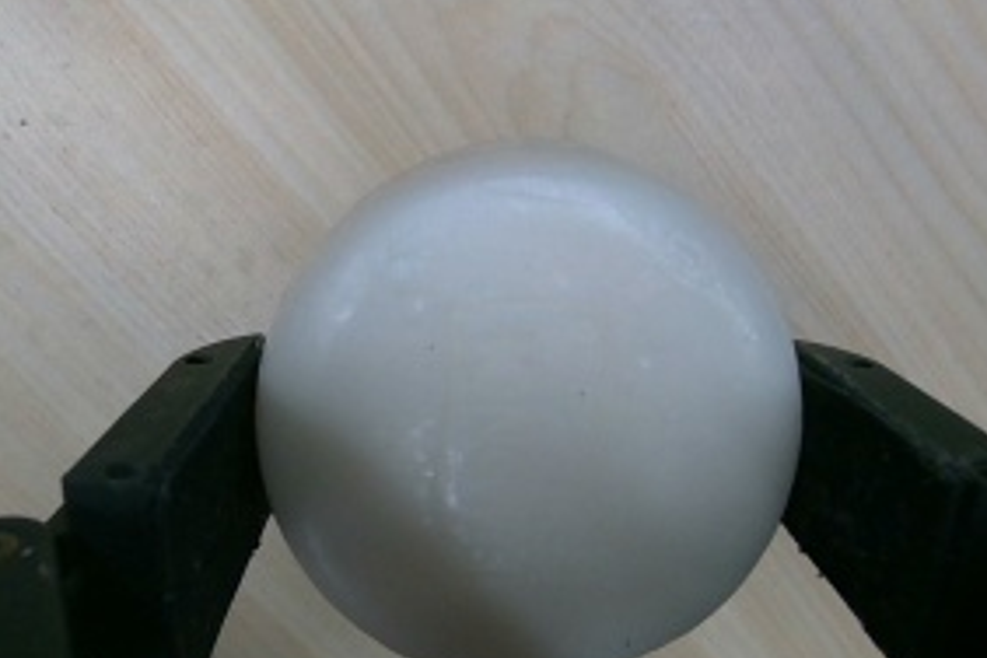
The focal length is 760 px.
[request] I'm wondering whether the white rounded soap bar is less wide than 100 mm. Return a boolean.
[reply] true
[request] Give me the depth of the white rounded soap bar. (in mm)
[reply] approximately 73 mm
